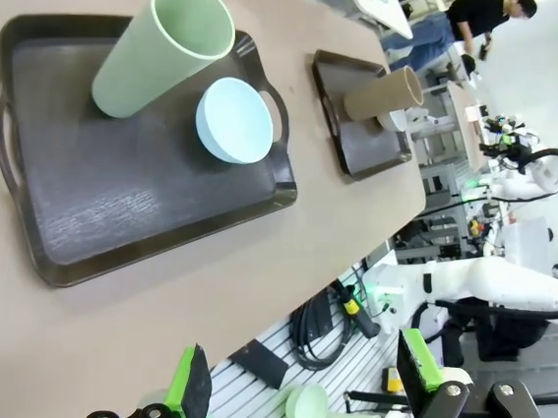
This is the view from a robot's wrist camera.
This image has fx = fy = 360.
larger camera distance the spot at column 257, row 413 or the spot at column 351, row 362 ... the spot at column 351, row 362
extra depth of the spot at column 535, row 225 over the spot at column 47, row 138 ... 1673 millimetres
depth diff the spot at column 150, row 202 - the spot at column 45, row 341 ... 113 millimetres
